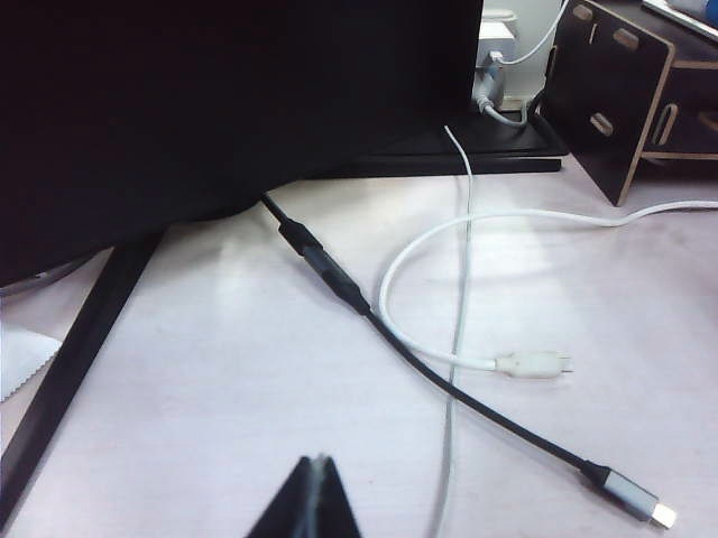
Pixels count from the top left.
[INFO] pixel (626, 222) z-depth: 37.7 centimeters
[INFO] depth of pixel (607, 456): 22.8 centimeters
[INFO] pixel (324, 454) range from camera: 22.8 centimeters
[INFO] distance between pixel (563, 251) and pixel (206, 393): 24.7 centimeters
[INFO] pixel (206, 393) distance from lens: 25.3 centimeters
[INFO] straight-line distance pixel (344, 234) to pixel (324, 454): 17.5 centimeters
